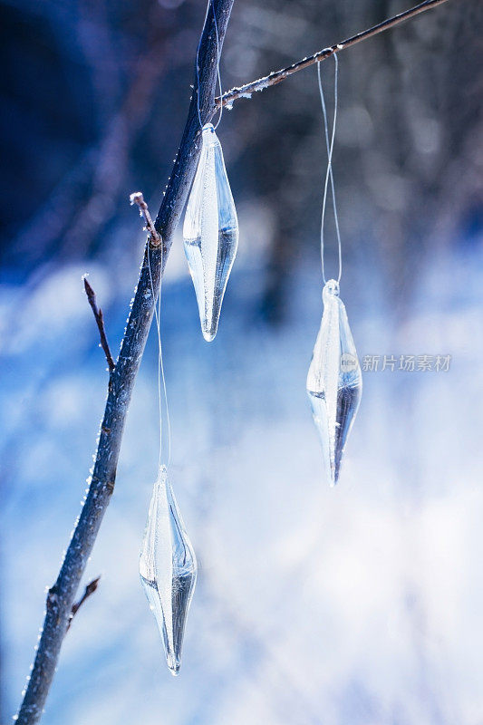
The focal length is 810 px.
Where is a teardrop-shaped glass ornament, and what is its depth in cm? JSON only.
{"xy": [210, 232], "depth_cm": 32.6}
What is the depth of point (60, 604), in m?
0.35
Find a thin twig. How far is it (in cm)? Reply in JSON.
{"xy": [99, 323], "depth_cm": 32.9}
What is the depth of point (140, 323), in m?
0.34
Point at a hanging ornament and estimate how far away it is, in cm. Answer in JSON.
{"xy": [165, 539], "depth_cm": 35.5}
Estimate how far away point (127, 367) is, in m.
0.34
